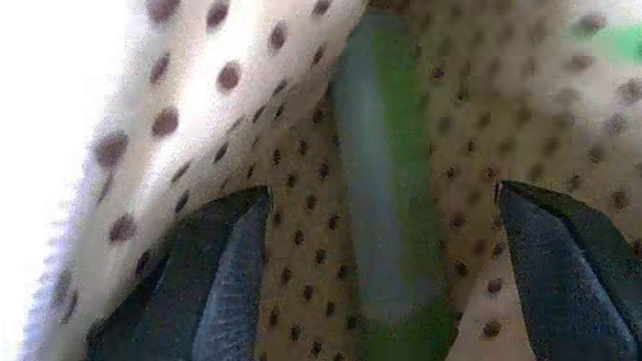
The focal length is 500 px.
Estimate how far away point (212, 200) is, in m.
0.09
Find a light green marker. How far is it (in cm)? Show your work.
Location: (382, 107)
Edges: (351, 237), (438, 227)
Span in the image = sqrt((438 - 351)^2 + (237 - 227)^2) = 88 px
Actual span: about 2.3 cm
Depth = focal length * actual span / span in the image = 500 * 2.3 / 88 = 13.1 cm
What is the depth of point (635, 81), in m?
0.09
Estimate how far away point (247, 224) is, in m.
0.09
